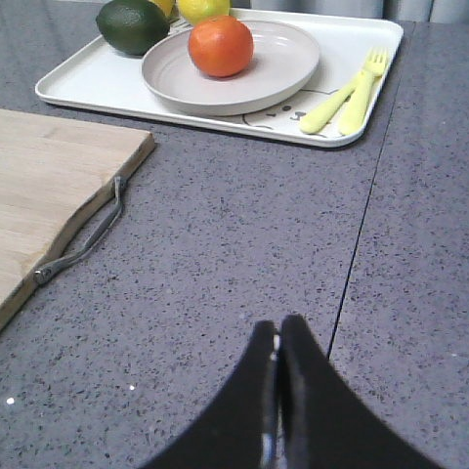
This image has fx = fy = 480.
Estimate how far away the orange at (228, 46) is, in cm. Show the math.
Physical size ≈ 7.1 cm
Opposite edges: (188, 46), (253, 46)
Size in pixels = 253 - 188 = 65 px
Distance = focal length · physical size / size in pixels = 480 · 7.1 / 65 = 52.4 cm
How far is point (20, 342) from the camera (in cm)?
32.1
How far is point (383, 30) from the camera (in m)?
0.60
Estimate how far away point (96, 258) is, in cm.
37.0
